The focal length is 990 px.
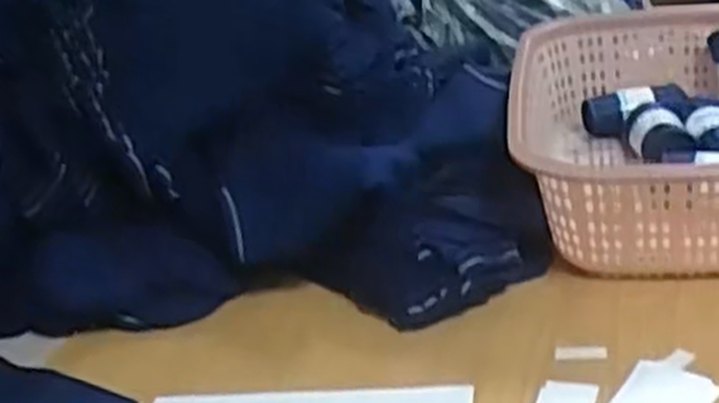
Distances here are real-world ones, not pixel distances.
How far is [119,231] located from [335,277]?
17.0cm

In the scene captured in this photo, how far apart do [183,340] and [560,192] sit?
30.9cm

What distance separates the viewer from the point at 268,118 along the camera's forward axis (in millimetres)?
772

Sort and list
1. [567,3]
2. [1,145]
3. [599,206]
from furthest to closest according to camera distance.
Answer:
[567,3] → [1,145] → [599,206]

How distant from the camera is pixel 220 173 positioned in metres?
0.767

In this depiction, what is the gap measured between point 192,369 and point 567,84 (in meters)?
0.476

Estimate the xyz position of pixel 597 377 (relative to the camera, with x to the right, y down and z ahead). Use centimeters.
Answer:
(15.4, 11.4, 63.2)

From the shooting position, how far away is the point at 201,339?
2.545 ft

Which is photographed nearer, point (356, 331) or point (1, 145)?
point (356, 331)

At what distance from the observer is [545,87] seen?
0.965m

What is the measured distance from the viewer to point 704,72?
3.210 ft

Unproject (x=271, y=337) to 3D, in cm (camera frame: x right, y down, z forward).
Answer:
(-6.7, 10.4, 76.4)

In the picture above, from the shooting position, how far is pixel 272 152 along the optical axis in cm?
77.6

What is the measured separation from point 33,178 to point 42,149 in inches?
1.06

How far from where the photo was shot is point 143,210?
775 mm

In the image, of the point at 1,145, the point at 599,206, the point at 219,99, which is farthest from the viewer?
the point at 1,145

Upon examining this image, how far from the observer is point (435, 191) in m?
0.777

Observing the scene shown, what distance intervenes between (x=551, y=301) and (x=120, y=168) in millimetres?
338

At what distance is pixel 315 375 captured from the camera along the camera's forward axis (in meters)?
0.717

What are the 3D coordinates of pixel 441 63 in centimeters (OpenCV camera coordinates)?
(7.5, -12.6, 90.5)

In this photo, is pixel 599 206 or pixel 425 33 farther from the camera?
pixel 425 33

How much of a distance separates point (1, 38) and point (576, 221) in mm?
508

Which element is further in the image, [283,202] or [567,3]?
[567,3]
